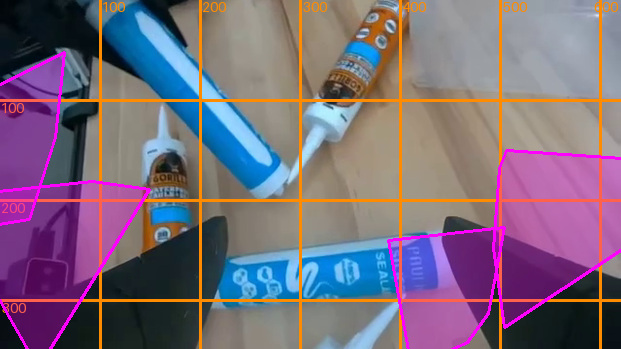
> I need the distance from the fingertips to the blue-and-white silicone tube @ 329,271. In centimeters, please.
16.4cm
